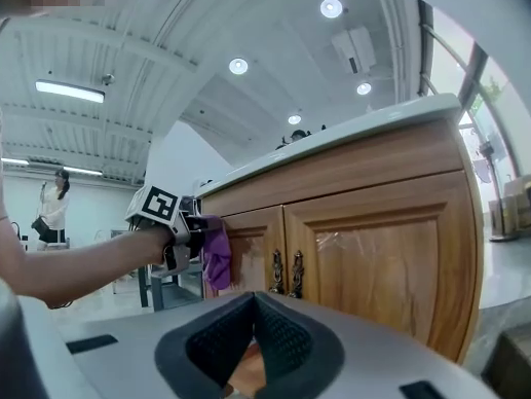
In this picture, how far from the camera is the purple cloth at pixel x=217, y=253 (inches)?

14 inches

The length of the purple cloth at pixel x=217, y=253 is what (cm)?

14 centimeters

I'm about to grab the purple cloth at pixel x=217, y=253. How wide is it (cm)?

7 centimeters

